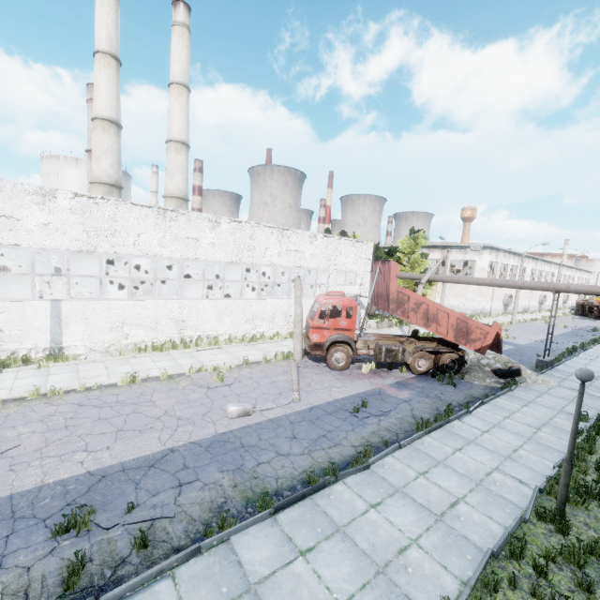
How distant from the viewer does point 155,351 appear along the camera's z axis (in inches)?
652

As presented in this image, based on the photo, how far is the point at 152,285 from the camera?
1325 inches

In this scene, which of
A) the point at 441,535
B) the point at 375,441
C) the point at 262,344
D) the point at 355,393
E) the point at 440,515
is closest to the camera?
the point at 441,535

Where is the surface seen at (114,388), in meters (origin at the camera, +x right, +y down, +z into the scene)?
(-7.17, 3.43, 11.61)

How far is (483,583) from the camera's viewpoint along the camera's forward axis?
16.6 feet

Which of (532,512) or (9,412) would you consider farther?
(9,412)

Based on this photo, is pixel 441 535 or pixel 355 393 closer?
pixel 441 535

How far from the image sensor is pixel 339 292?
1602cm

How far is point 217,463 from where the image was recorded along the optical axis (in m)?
7.74

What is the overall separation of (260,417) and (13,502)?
6.08 m

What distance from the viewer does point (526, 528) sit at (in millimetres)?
6414

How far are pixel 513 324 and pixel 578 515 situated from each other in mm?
36897

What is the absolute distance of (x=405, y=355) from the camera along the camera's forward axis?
16.0 metres

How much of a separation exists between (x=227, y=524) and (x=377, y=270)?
43.5ft

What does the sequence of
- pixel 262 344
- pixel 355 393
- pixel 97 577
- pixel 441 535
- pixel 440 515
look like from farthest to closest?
1. pixel 262 344
2. pixel 355 393
3. pixel 440 515
4. pixel 441 535
5. pixel 97 577

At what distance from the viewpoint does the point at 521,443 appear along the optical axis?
32.1ft

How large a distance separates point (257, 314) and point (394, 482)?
1525 centimetres

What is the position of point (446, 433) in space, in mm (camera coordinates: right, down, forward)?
(4929, 4488, 10078)

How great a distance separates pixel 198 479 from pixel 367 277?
23.6m

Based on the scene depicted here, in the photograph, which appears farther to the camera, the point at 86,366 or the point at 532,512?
the point at 86,366

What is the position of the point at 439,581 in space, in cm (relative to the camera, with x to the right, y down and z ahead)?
(239, 483, 515)

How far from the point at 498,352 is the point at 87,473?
17.8 m

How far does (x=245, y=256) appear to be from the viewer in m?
20.2
